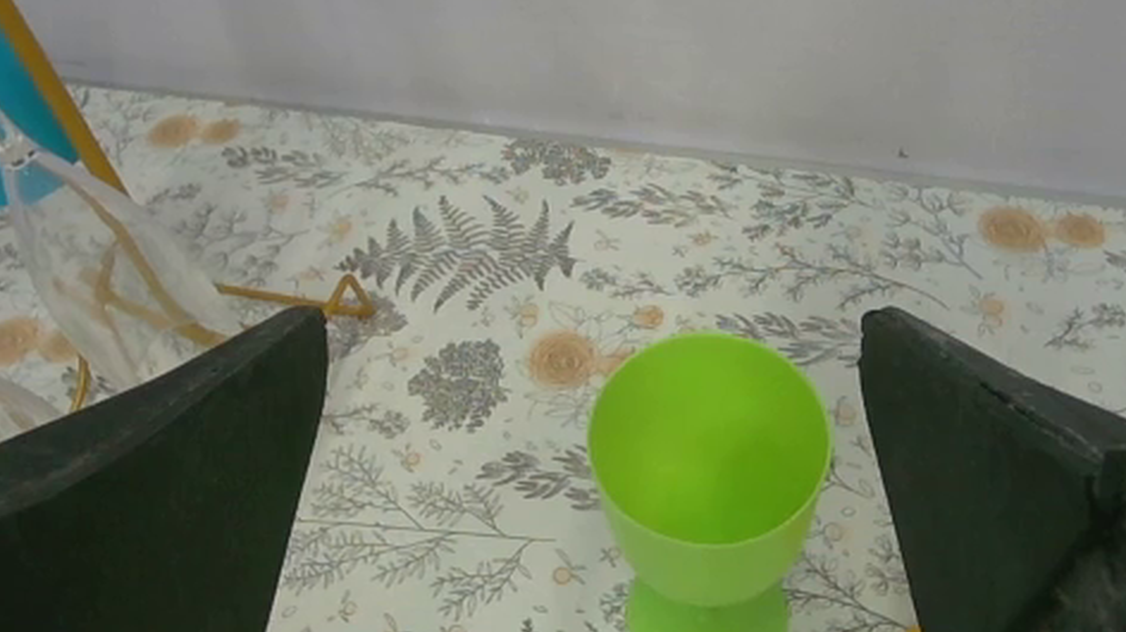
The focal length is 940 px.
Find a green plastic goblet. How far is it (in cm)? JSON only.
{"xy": [707, 432], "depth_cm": 36.7}
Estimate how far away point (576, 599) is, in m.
0.448
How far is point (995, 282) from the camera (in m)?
0.555
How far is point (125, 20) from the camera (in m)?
0.734
